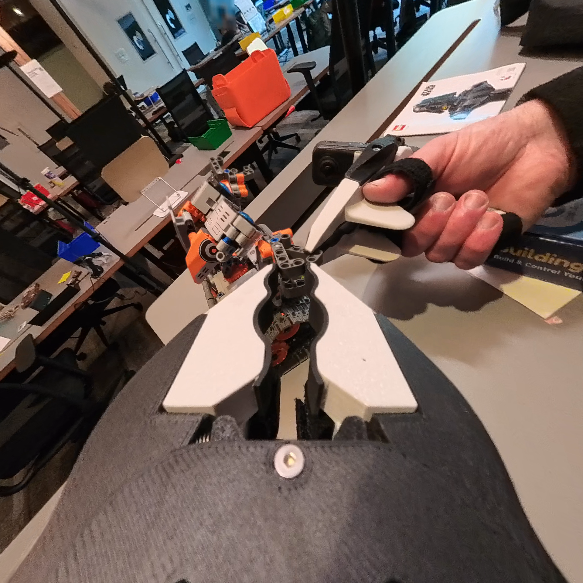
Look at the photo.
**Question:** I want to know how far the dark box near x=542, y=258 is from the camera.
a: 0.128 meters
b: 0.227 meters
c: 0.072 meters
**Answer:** b: 0.227 meters

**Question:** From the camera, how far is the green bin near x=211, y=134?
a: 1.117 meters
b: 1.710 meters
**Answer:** b: 1.710 meters

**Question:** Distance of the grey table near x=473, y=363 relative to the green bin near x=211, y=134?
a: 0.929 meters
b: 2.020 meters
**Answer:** b: 2.020 meters

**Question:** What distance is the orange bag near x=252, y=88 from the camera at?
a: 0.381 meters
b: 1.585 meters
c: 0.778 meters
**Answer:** b: 1.585 meters

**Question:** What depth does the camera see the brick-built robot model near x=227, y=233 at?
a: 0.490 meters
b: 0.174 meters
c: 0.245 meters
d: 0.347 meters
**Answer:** b: 0.174 meters

